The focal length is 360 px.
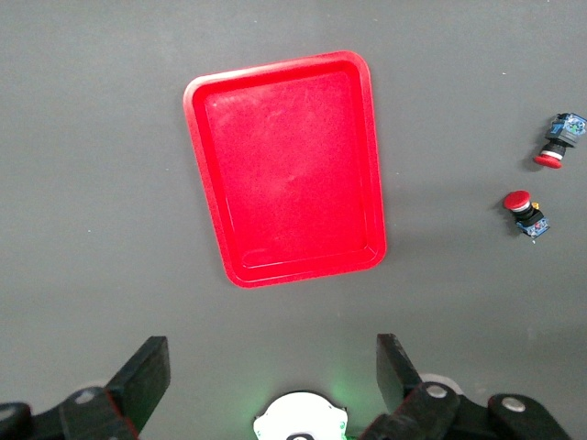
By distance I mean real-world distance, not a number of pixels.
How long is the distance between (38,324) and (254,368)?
1.298 ft

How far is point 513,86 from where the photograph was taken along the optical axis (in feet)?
1.736

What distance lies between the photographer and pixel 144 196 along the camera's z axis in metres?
0.564

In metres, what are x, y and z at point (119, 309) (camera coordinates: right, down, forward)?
(-0.312, 0.151, 0.624)

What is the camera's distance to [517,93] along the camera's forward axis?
53.2 cm

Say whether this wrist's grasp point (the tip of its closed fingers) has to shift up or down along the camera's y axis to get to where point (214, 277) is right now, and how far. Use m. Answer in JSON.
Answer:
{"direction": "down", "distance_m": 0.029}

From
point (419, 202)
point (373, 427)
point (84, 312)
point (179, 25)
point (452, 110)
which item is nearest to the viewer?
point (373, 427)

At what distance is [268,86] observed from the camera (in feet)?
1.703

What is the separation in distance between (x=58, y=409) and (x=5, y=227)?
616 mm

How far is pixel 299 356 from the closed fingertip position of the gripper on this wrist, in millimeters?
535

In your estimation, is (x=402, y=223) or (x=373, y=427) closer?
(x=373, y=427)

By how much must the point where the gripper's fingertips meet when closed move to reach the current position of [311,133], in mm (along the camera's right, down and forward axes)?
(33, -200, 378)

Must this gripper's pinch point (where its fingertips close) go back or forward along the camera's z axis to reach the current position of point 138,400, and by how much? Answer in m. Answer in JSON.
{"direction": "back", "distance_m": 0.042}

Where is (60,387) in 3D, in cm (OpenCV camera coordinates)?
(-44.9, 31.2, 67.2)

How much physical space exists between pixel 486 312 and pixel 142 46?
0.717 m

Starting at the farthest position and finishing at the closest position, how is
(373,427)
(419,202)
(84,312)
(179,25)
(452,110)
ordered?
(84,312), (419,202), (452,110), (179,25), (373,427)

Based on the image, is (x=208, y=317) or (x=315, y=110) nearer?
(x=315, y=110)

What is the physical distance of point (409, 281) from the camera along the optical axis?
0.625 meters

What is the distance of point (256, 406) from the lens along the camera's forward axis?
2.295 feet

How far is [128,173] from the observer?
1.811ft

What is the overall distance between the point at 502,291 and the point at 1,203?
0.858m

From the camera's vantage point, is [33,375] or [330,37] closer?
[330,37]

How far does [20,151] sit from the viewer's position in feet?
1.763

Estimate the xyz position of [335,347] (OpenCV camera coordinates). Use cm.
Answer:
(7.2, 23.1, 66.2)

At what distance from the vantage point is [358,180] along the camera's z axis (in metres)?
0.566

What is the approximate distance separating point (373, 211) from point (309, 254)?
12.9 cm

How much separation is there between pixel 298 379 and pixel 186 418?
24.2 cm
